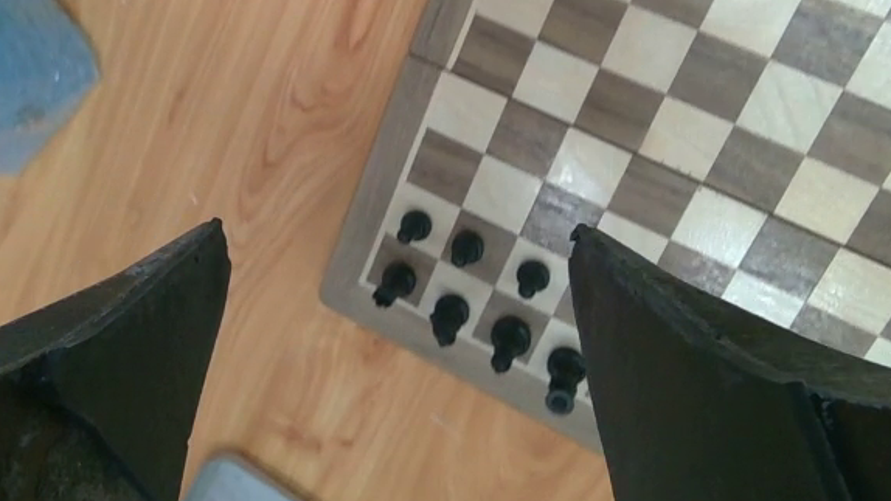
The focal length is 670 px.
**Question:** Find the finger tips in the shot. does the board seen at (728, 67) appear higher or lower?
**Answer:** Higher

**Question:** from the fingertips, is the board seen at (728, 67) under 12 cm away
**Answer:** Nope

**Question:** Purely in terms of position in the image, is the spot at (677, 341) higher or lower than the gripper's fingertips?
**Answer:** Lower

